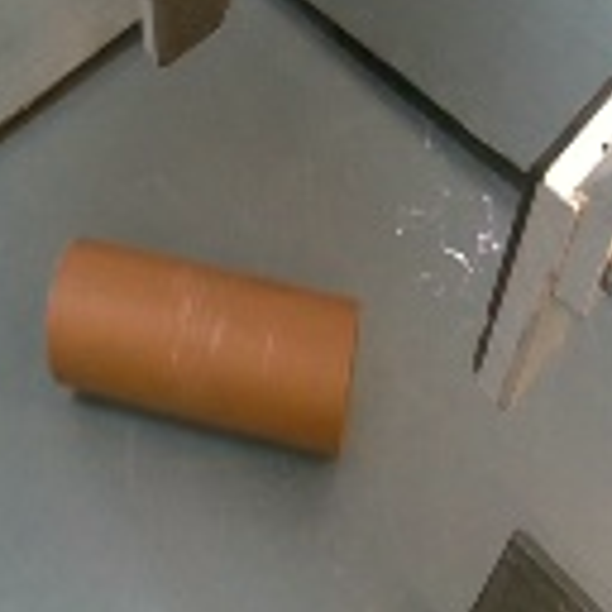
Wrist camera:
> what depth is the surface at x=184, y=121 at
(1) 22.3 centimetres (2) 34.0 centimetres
2
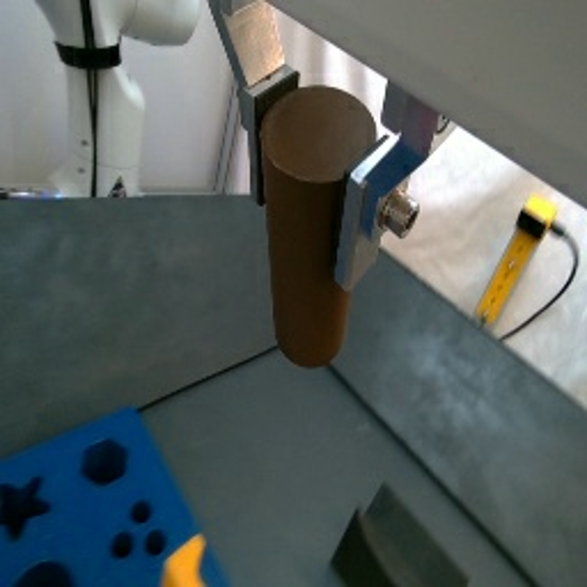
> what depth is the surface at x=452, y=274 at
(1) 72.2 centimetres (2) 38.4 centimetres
1
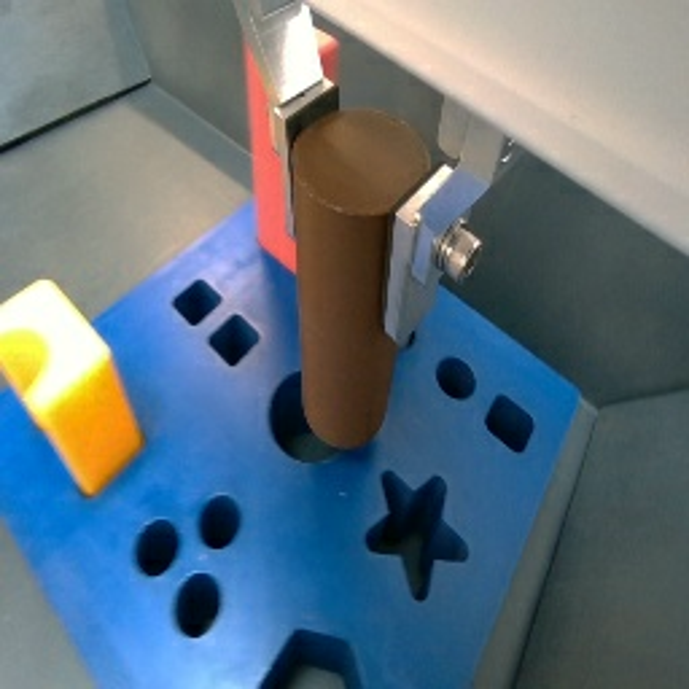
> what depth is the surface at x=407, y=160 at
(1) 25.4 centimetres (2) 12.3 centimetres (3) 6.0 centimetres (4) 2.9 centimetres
2
